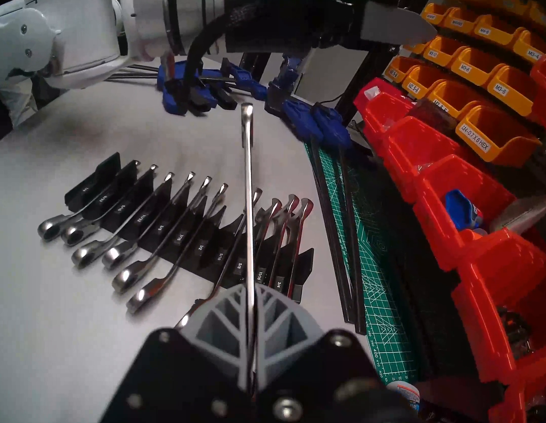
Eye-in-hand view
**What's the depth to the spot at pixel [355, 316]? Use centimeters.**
24.7 cm

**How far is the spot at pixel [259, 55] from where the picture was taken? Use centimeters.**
55.9 cm

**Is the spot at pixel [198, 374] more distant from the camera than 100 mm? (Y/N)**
N

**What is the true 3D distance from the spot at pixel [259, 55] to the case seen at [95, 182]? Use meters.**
0.518 m

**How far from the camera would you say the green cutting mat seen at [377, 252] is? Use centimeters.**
34.3 cm

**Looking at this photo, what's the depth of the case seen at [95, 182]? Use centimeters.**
18.9 cm

